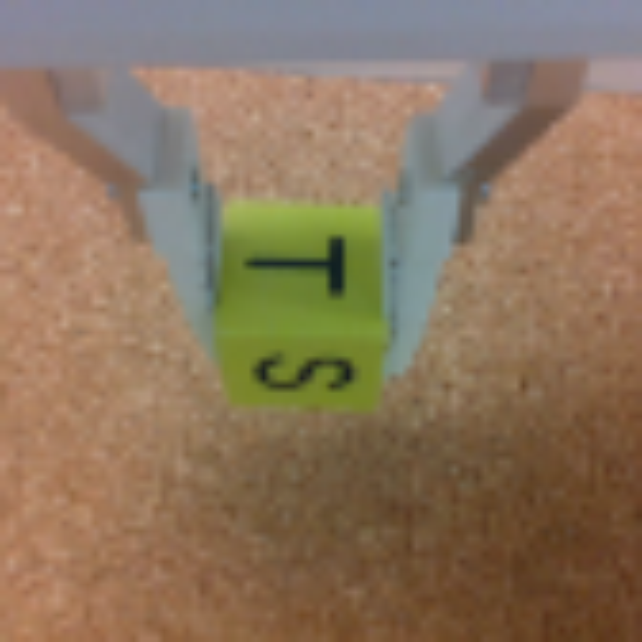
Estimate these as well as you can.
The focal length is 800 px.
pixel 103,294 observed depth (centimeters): 28
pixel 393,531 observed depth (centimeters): 23
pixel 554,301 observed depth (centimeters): 27
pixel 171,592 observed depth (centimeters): 22
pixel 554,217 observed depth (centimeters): 29
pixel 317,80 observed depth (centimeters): 34
